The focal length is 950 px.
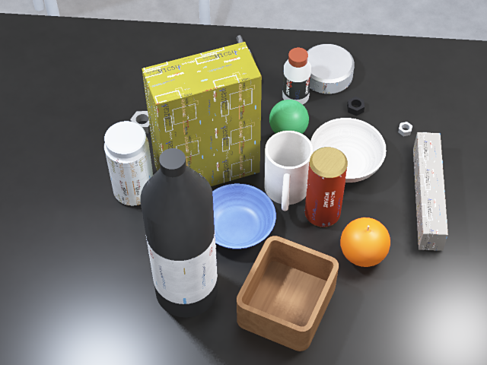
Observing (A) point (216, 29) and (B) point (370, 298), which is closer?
(B) point (370, 298)

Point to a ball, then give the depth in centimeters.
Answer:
(288, 117), 144.1 centimeters

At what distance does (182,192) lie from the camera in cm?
110.1

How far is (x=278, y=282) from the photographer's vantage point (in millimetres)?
1338

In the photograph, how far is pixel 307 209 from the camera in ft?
4.53

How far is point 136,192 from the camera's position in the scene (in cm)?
138.3

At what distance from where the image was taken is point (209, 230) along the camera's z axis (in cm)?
116.9

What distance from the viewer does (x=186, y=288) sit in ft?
4.08

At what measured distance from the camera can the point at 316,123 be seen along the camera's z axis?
4.942 feet

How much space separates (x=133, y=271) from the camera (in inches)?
53.27

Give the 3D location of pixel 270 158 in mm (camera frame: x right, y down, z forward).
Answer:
(39, -34, 1352)

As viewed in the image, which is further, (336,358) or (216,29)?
(216,29)

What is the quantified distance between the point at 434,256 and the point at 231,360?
33.3cm

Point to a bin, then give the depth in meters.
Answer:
[287, 293], 1.328 meters

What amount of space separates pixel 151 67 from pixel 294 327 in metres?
0.40

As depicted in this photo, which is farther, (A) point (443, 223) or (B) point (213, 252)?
(A) point (443, 223)

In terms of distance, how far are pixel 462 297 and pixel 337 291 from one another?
0.573ft

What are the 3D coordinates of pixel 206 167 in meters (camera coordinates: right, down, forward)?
(-0.054, -0.022, 1.393)

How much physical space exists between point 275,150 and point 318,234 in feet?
0.46
